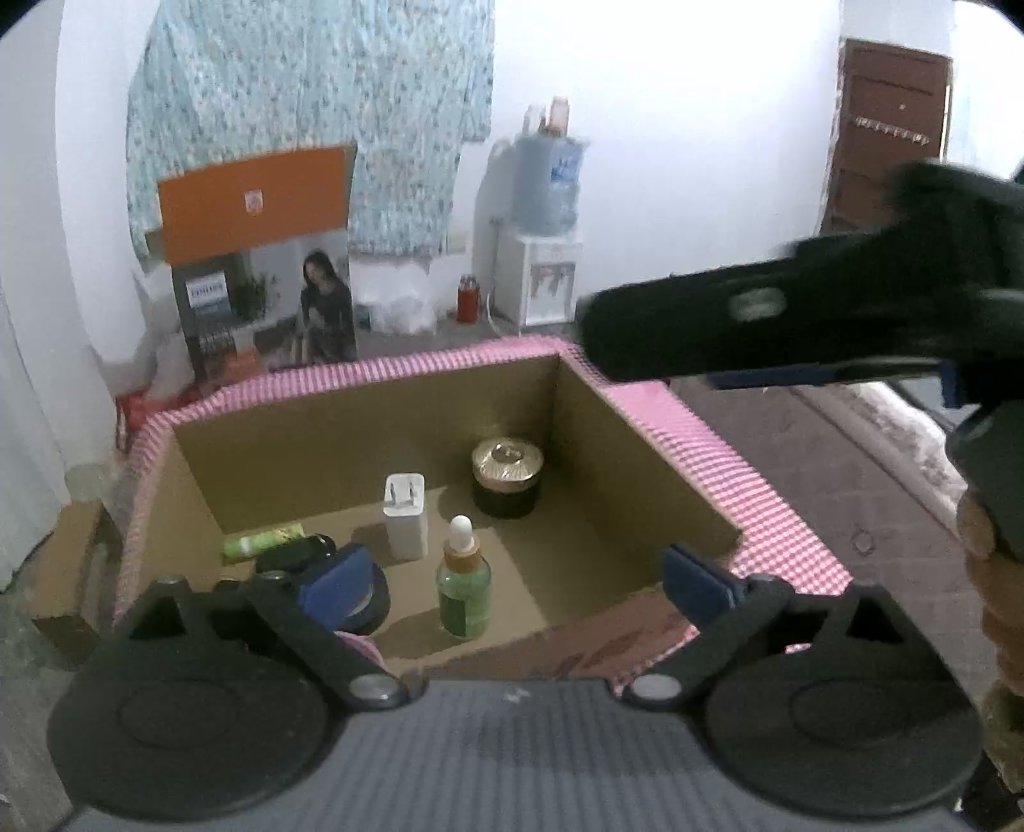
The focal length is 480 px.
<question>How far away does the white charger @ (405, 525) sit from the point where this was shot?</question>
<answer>around 33.1 cm</answer>
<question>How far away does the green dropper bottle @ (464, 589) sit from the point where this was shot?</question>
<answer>around 26.7 cm</answer>
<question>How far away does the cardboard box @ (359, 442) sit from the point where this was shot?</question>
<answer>around 36.2 cm</answer>
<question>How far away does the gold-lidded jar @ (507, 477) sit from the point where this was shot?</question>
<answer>around 37.2 cm</answer>
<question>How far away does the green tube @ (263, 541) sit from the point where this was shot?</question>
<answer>around 33.3 cm</answer>
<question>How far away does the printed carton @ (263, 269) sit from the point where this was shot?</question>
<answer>around 98.4 cm</answer>
